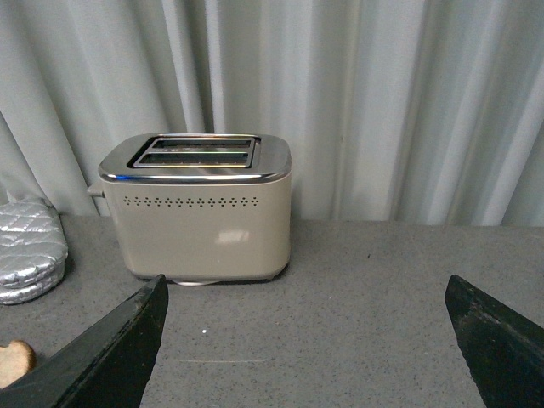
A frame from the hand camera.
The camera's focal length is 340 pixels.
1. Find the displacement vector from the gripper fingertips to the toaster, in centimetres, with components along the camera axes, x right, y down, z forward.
-9.8, -2.8, 31.7
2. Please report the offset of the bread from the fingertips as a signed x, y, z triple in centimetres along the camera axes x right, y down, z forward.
-29.1, 14.4, 27.4
